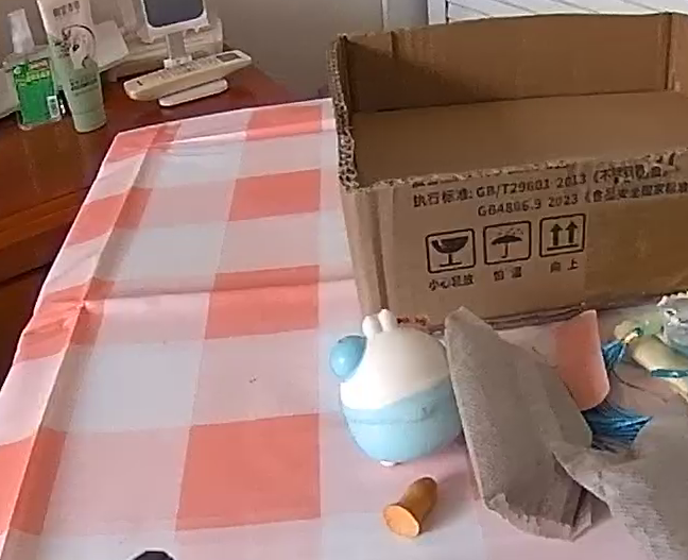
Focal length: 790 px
How far does the camera sit from the point at column 13, row 245 in centimeters? Roughly is fine. Write numbers in words. sixty-five centimetres
please estimate depth for the point at column 471, row 183
Use centimeters. Roughly is fine. Write numbers in words. thirty-one centimetres
I'd like the distance from the camera to the point at column 7, row 202. Use centimeters. Roughly is fine. Write numbers in words. sixty-seven centimetres
Is the gap between the camera and the point at column 236, row 420 smaller than 20 centimetres? Yes or no? no
Please tell me the depth of the point at column 409, row 192 as seen from the camera. Use centimeters. Roughly is fine. Write numbers in words. thirty-one centimetres
Ranking the point at column 585, row 86 and the point at column 264, row 410 by distance from the camera, which comes out farther? the point at column 585, row 86
